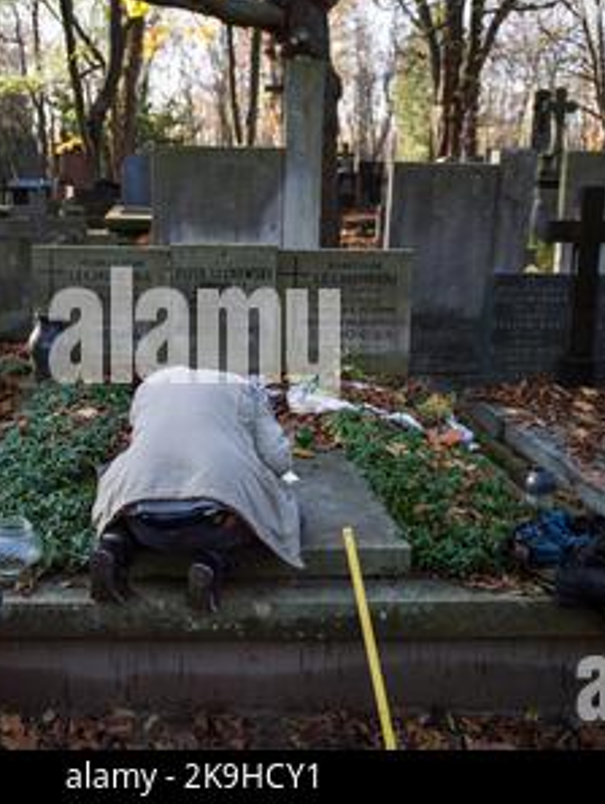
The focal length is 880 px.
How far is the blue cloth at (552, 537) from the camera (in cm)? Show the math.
Edges: (512, 537), (590, 537)
True size: about 37.5 cm
Size in the image = 590 - 512 = 78 px
Distance = focal length * true size / size in the image = 880 * 37.5 / 78 = 423.1 cm
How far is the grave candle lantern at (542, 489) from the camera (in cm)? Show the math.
Edges: (539, 467), (539, 510)
True size: about 24.7 cm
Size in the image = 510 - 467 = 43 px
Distance = focal length * true size / size in the image = 880 * 24.7 / 43 = 505.5 cm
